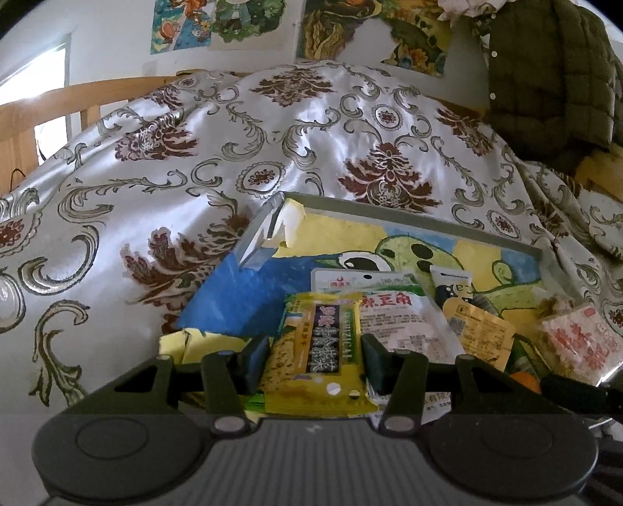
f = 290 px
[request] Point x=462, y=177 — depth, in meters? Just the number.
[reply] 0.460
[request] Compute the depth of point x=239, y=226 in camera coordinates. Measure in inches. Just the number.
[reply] 11.5
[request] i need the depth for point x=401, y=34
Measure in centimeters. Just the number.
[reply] 72.1
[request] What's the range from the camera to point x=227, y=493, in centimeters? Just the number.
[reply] 3.8
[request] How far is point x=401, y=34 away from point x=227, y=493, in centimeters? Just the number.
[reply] 114.2
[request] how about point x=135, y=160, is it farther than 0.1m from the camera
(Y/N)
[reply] Y
